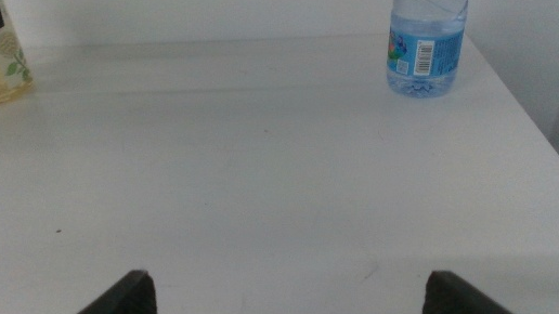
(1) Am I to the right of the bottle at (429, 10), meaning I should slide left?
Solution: no
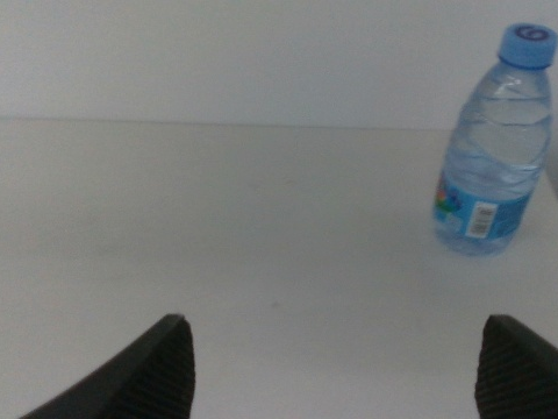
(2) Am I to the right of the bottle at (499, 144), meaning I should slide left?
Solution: no
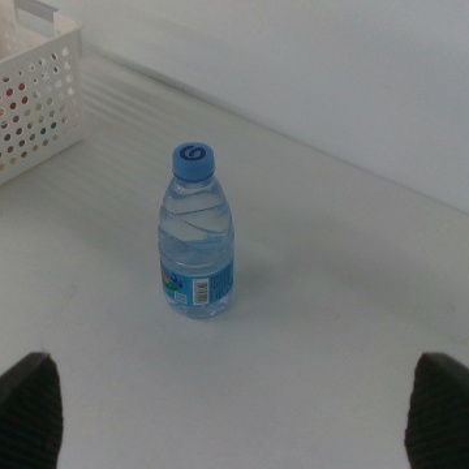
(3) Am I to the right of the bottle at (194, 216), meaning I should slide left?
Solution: yes
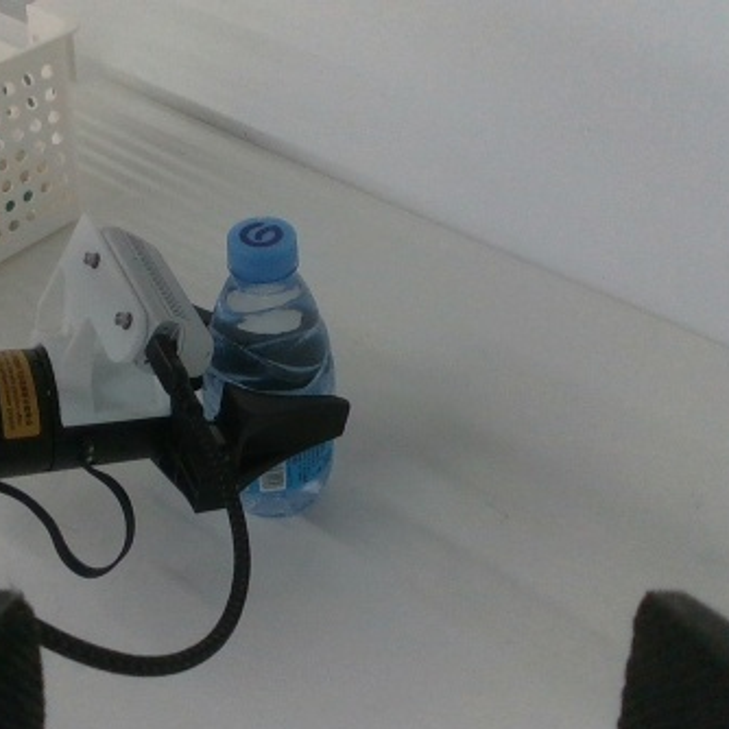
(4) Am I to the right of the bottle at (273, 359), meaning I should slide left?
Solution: yes
